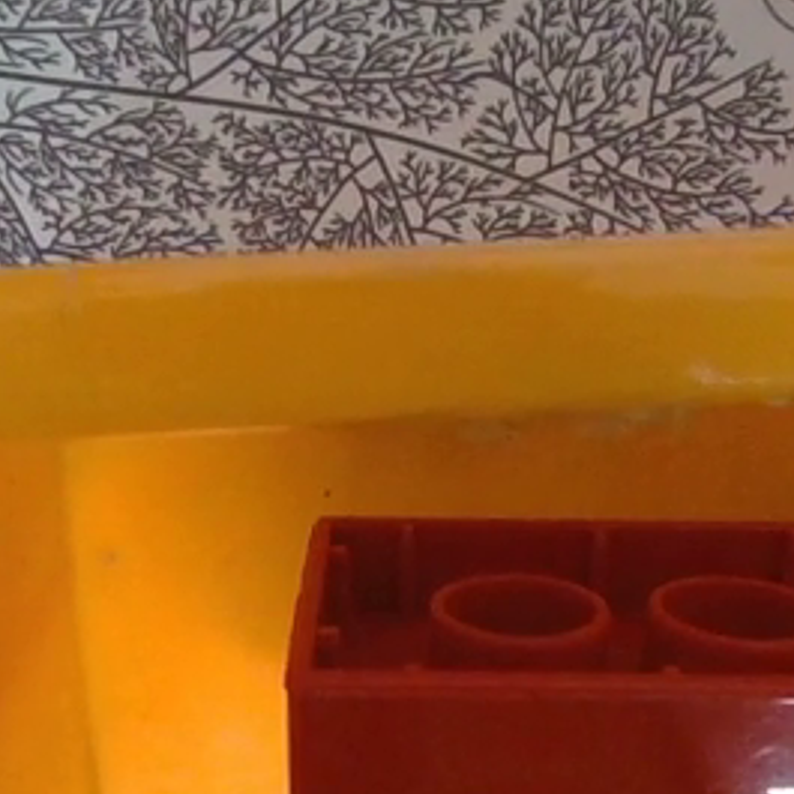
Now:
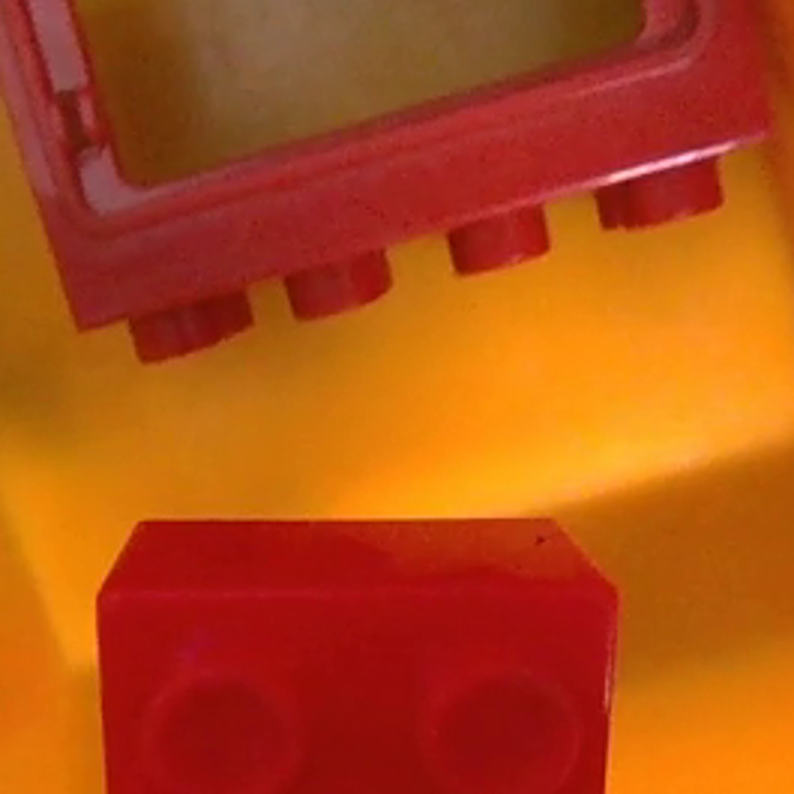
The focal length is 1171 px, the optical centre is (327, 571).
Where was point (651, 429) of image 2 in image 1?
out of view
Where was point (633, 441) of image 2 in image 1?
out of view
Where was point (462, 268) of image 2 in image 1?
out of view
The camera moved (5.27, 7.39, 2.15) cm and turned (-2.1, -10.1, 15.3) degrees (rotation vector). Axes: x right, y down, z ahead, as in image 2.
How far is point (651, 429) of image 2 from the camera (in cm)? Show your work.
Same point in image 1: out of view, so can't triangulate
Estimated depth ≈ 13.5 cm
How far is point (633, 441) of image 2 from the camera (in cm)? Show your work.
Same point in image 1: out of view, so can't triangulate
Estimated depth ≈ 13.6 cm
